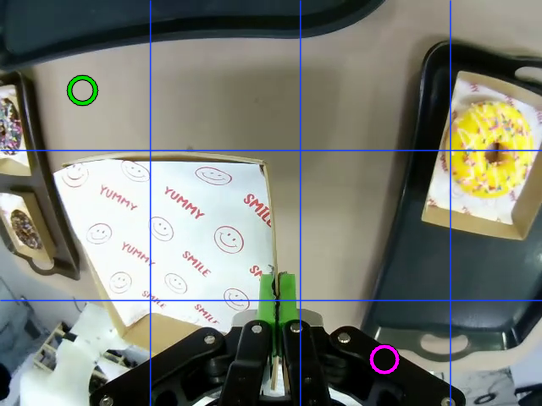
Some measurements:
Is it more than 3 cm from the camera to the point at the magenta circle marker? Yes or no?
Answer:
Yes
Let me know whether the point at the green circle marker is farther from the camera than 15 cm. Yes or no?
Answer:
Yes
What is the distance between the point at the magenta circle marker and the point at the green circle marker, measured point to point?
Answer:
Looks like 40.7 cm.
